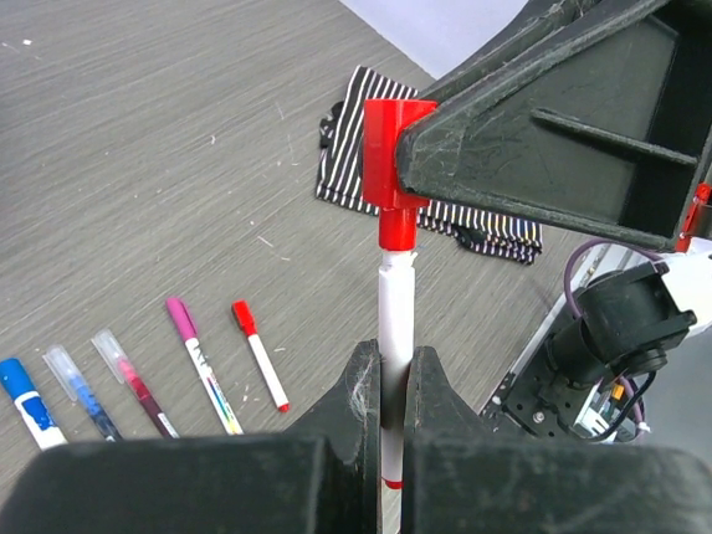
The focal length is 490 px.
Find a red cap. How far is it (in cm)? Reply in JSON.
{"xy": [387, 116], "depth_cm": 10.4}
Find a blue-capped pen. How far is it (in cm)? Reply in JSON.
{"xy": [57, 358], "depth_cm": 36.3}
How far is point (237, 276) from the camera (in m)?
0.450
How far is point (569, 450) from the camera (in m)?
0.035
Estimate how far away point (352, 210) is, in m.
0.529
